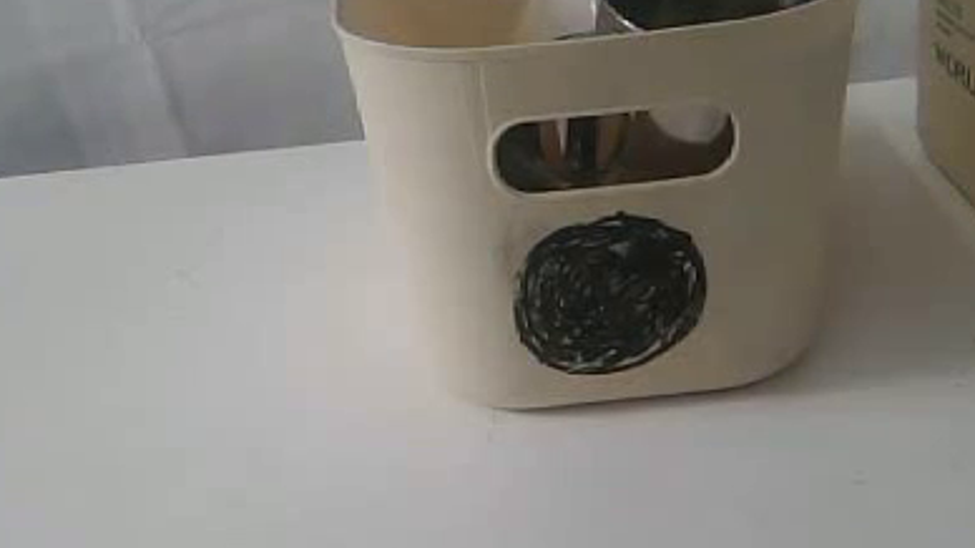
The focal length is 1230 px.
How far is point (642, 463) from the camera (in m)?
0.443
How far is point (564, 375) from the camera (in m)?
0.452
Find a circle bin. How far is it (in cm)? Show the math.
Pixel: (604, 297)
Opposite edges: (372, 158), (841, 106)
Span in pixels = √((841 − 372)² + (158 − 106)²) = 472 px
Real span ≈ 15.1 cm
Depth = focal length × real span ÷ span in pixels = 1230 × 15.1 ÷ 472 = 39.3 cm
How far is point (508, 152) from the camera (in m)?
0.398
